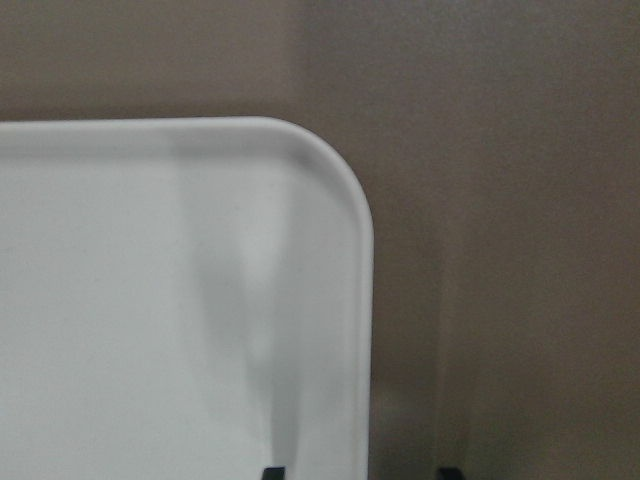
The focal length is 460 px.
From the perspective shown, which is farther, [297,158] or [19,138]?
[19,138]

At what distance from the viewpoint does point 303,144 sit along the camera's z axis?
13.9 centimetres

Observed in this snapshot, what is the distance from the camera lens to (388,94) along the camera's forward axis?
5.36 inches

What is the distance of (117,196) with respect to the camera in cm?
15.8

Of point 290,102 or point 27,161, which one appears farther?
point 27,161

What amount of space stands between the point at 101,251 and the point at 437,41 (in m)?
0.130

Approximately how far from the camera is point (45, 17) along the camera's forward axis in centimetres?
15.6

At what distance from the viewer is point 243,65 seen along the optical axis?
144mm

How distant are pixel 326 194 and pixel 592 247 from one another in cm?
7.8

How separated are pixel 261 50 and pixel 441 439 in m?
0.136

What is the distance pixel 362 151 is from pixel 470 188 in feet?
0.111

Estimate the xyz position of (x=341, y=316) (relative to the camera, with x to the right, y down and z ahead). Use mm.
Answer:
(6, 25, 146)

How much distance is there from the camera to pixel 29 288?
0.174 meters

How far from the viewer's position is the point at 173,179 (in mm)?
153

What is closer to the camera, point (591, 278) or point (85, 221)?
point (591, 278)

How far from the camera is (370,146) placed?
0.140 m

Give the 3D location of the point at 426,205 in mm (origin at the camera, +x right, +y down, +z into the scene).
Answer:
(32, -10, 139)

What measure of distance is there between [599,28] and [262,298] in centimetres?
12.4

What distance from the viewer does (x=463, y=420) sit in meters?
0.147

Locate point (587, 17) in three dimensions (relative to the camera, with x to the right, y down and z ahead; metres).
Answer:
(0.071, -0.059, 0.122)

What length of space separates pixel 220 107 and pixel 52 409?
13.5 cm
